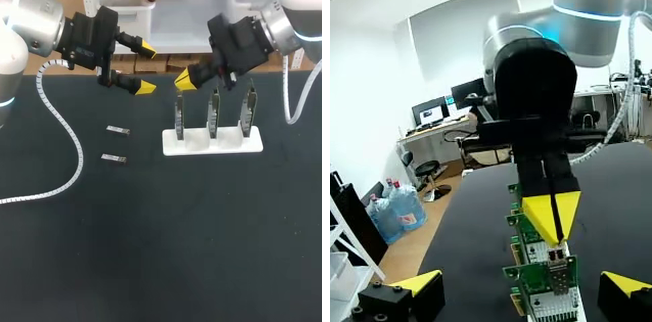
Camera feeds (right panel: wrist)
What's the camera depth reading for the spot at pixel (437, 184) (meters)? Roughly is fine. 2.8 m.
How far into the scene is the spot at pixel (396, 48), counting from the camera (meters)? Roughly is fine. 2.9 m.
Report the point-to-point distance between the spot at pixel (390, 107) and the boards near (543, 288). Give it in meters. Roughly is fine. 3.0 m.
